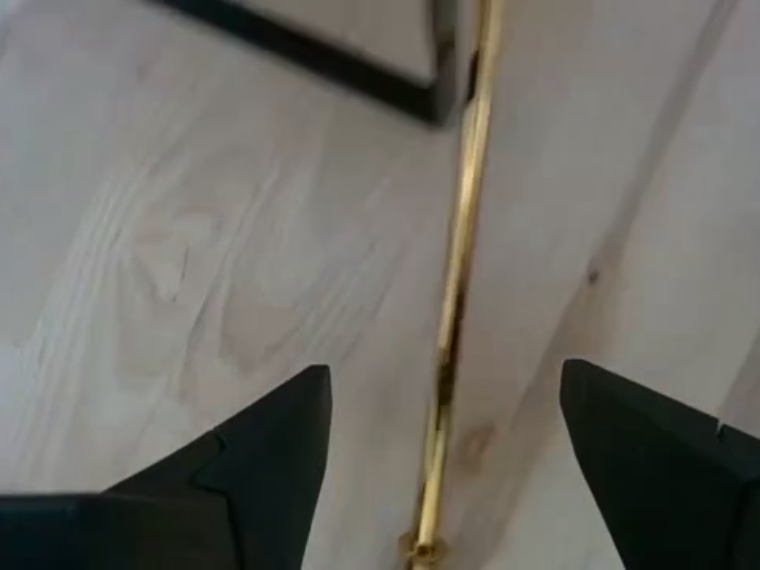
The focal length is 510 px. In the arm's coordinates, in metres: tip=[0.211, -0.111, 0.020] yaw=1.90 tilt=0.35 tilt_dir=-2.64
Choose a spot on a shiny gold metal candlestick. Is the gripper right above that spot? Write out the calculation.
Shiny gold metal candlestick: pixel (425, 547)
Spot straight below the gripper: (439, 359)
Error right in the image ≈ -0.005 m
Error up in the image ≈ -0.051 m
Image right, in the arm's axes = (cos(yaw), sin(yaw)) = (cos(1.90), sin(1.90)) = (-0.323, 0.946)
Image up, in the arm's axes = (-sin(yaw), cos(yaw)) = (-0.946, -0.323)
Move = error right × image right + error up × image up = -0.005 × (-0.323, 0.946) + (-0.051) × (-0.946, -0.323) = (0.050, 0.012) m
New position = tip + move = (0.211, -0.111) + (0.050, 0.012) = (0.261, -0.099) m
Length of the move = √(0.050² + 0.012²) = 0.051 m
Lined up (within 0.02 m)? 0.051 ≥ 0.02, so no
